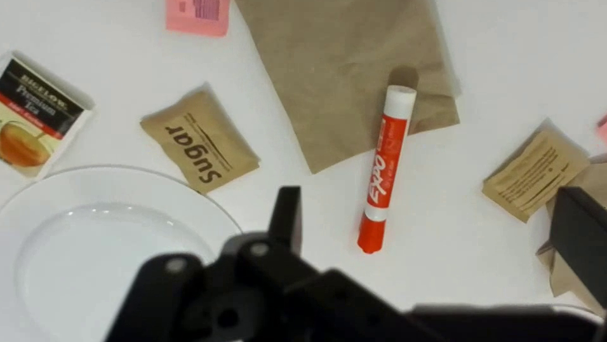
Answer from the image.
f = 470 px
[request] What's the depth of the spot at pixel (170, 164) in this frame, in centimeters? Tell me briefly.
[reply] The spot at pixel (170, 164) sits about 31.1 cm away.
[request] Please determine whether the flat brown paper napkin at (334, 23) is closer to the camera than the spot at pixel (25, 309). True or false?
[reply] True.
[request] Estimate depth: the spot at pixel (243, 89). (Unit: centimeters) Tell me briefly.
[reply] Somewhere near 29.1 cm.
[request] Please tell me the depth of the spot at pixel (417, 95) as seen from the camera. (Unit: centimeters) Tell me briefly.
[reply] Roughly 29.5 cm.
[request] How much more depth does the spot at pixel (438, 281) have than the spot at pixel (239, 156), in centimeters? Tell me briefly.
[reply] Around 5.6 cm deeper.
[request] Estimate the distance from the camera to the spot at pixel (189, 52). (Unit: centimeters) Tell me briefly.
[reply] 28.0 cm from the camera.
